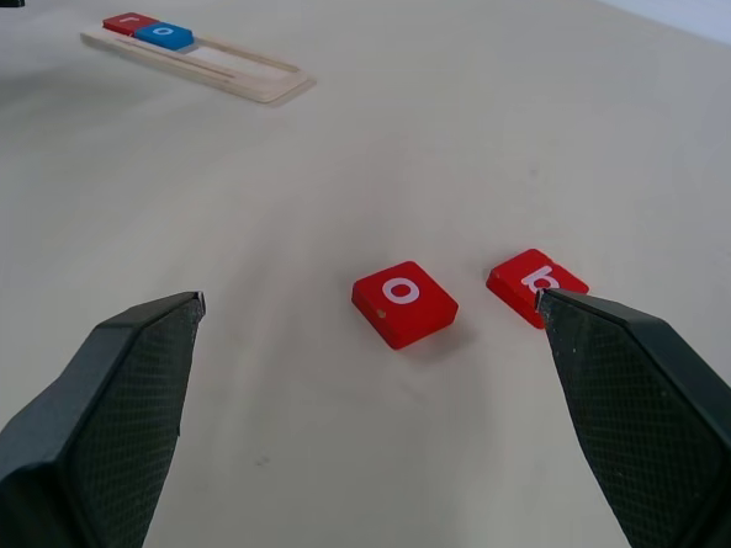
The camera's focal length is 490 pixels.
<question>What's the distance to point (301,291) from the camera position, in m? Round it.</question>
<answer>0.20 m</answer>
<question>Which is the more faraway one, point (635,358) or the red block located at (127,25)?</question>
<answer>the red block located at (127,25)</answer>
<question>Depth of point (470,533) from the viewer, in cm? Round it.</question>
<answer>14 cm</answer>
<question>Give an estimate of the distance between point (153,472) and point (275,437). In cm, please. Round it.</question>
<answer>8 cm</answer>
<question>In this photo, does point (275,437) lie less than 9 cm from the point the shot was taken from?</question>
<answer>no</answer>
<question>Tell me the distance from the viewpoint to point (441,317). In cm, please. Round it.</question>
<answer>18 cm</answer>
